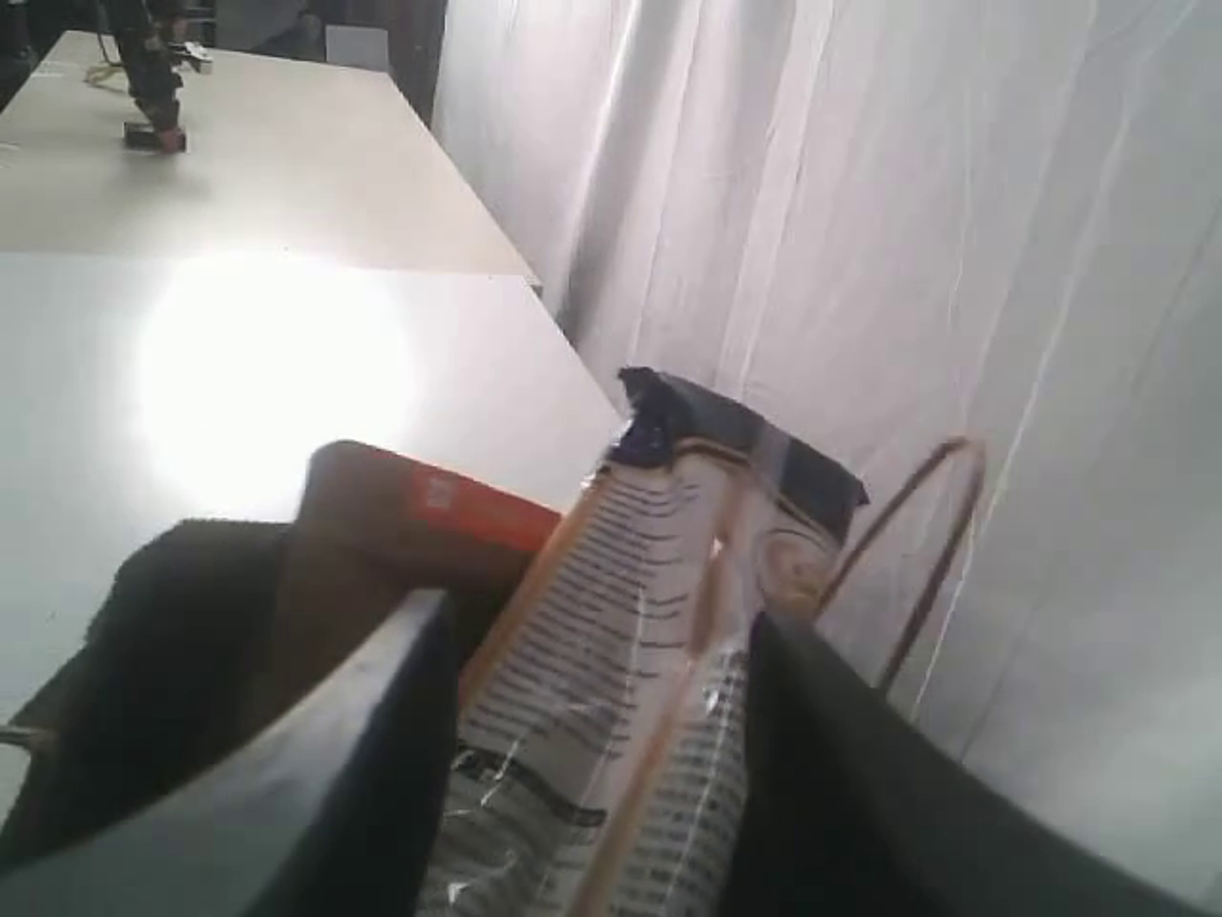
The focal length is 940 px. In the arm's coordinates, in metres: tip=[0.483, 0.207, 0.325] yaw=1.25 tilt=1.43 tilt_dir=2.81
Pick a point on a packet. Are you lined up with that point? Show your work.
Packet: pixel (652, 631)
Where the gripper would land if it went straight down: below the picture
Error right in the picture ≈ 0.022 m
Error up in the picture ≈ 0.094 m
Picture right, in the arm's axes = (cos(yaw), sin(yaw)) = (cos(1.25), sin(1.25)) = (0.315, 0.949)
Picture up, in the arm's axes = (-sin(yaw), cos(yaw)) = (-0.949, 0.315)
Move = error right * picture right + error up * picture up = 0.022 * (0.315, 0.949) + 0.094 * (-0.949, 0.315) = (-0.082, 0.050) m
New position = tip + move = (0.483, 0.207) + (-0.082, 0.050) = (0.401, 0.257) m
Length of the move = sqrt((-0.082)^2 + 0.050^2) = 0.096 m
Lined up (within 0.02 m)? 0.096 >= 0.02, so no
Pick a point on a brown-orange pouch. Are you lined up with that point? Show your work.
Brown-orange pouch: pixel (382, 516)
Where the gripper would land if it went straight down: below the picture
Error right in the picture ≈ -0.049 m
Error up in the picture ≈ 0.106 m
Picture right, in the arm's axes = (cos(yaw), sin(yaw)) = (cos(1.25), sin(1.25)) = (0.315, 0.949)
Picture up, in the arm's axes = (-sin(yaw), cos(yaw)) = (-0.949, 0.315)
Move = error right * picture right + error up * picture up = -0.049 * (0.315, 0.949) + 0.106 * (-0.949, 0.315) = (-0.116, -0.013) m
New position = tip + move = (0.483, 0.207) + (-0.116, -0.013) = (0.367, 0.194) m
Length of the move = sqrt((-0.116)^2 + (-0.013)^2) = 0.117 m
Lined up (within 0.02 m)? 0.117 >= 0.02, so no
